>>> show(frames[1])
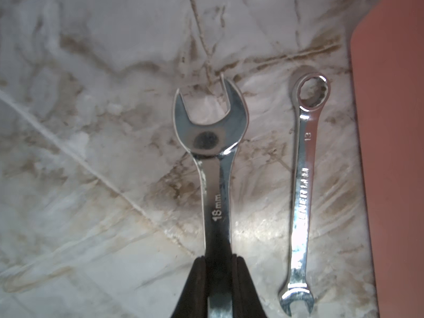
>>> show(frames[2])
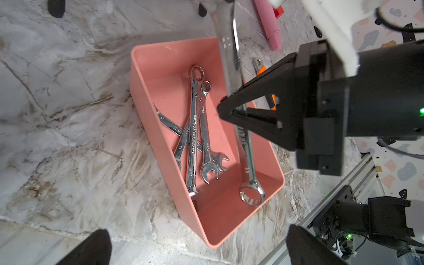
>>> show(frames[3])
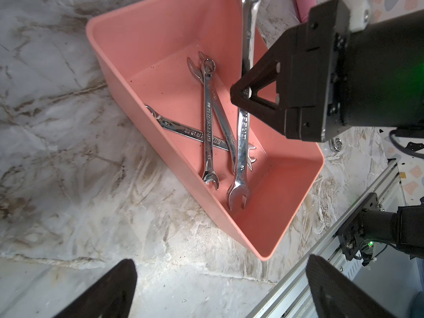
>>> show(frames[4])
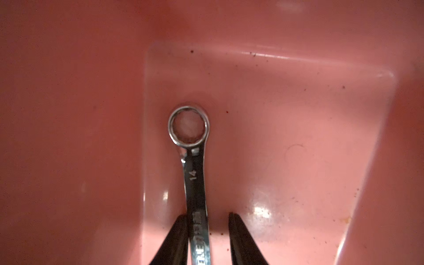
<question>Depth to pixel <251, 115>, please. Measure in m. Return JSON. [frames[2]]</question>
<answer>{"result_m": 0.178}</answer>
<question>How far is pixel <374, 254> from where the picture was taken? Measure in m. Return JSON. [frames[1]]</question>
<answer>{"result_m": 0.120}</answer>
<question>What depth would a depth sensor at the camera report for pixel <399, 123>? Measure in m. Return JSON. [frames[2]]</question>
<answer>{"result_m": 0.113}</answer>
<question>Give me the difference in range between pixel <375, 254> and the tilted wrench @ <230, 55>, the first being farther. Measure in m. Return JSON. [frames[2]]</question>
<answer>{"result_m": 0.403}</answer>
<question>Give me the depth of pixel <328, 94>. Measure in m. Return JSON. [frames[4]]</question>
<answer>{"result_m": 0.078}</answer>
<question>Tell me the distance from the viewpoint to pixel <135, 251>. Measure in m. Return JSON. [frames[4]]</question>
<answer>{"result_m": 0.091}</answer>
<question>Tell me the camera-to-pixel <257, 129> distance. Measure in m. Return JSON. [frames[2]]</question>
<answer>{"result_m": 0.172}</answer>
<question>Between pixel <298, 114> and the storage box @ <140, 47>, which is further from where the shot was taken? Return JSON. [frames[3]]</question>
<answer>{"result": "storage box @ <140, 47>"}</answer>
